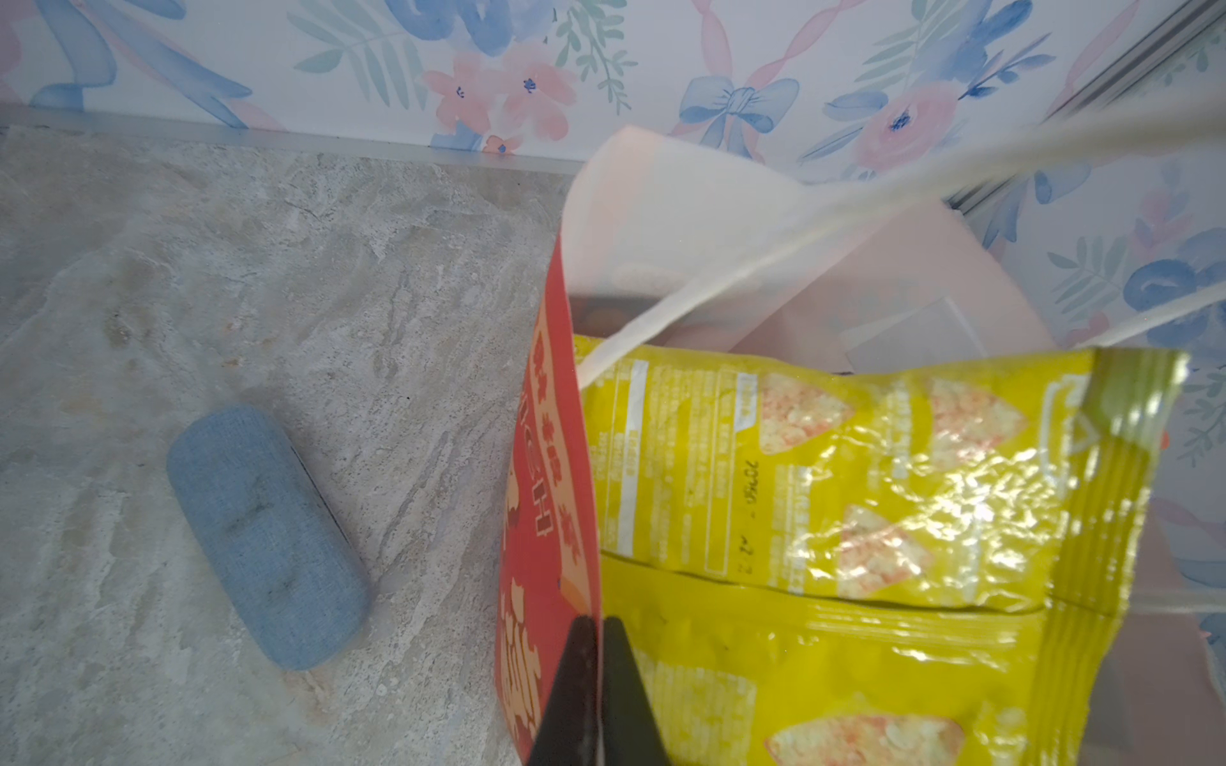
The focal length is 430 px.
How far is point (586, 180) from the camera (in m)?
0.10
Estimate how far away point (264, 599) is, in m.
0.24
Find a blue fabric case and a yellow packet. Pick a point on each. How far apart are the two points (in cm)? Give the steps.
Blue fabric case: pixel (274, 544), depth ≈ 24.7 cm
Yellow packet: pixel (875, 488), depth ≈ 9.7 cm
Gap across the image ≈ 25.8 cm
Depth gap = 24.7 - 9.7 = 15.0 cm
Distance = √(gap across the image² + depth gap²) = √(25.8² + 15.0²) = 29.8 cm
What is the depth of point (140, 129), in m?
0.36
